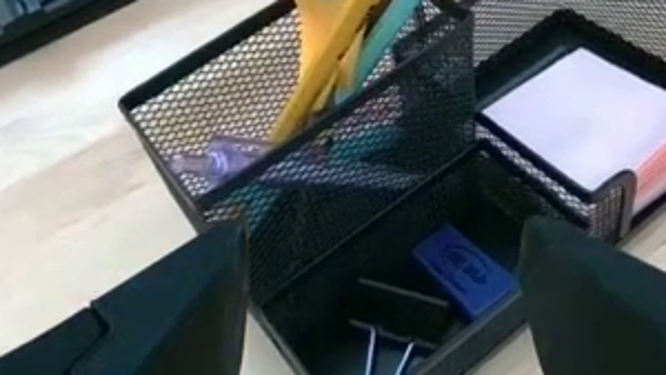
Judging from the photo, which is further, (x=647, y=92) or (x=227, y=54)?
(x=647, y=92)

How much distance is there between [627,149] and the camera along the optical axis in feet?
0.92

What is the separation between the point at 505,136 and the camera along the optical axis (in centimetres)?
26.4

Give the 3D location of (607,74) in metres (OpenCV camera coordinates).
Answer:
(0.118, -0.049, 0.307)

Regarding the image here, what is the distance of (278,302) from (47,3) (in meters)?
0.26

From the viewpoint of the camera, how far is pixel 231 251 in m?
0.09

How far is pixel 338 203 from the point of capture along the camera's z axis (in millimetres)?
240

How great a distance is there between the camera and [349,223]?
250 mm

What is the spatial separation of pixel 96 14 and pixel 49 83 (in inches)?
2.08

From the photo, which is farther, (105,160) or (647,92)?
(105,160)

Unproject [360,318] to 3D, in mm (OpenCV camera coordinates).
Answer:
(10, 48, 269)

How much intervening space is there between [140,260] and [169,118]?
0.10m

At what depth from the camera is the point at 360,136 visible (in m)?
0.23

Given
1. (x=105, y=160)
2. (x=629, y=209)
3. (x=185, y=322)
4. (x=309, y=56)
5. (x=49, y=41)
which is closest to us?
(x=185, y=322)

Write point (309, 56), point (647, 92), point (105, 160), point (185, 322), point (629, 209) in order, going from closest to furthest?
point (185, 322), point (309, 56), point (629, 209), point (647, 92), point (105, 160)

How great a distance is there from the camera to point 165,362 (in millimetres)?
69

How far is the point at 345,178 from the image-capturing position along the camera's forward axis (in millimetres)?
233

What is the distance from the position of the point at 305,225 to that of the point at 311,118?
0.123 feet

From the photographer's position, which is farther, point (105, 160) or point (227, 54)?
point (105, 160)

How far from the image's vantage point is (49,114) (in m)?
0.38

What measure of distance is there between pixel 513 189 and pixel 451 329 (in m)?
0.06

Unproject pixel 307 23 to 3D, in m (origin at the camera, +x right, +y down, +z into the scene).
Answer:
(-0.007, -0.048, 0.205)
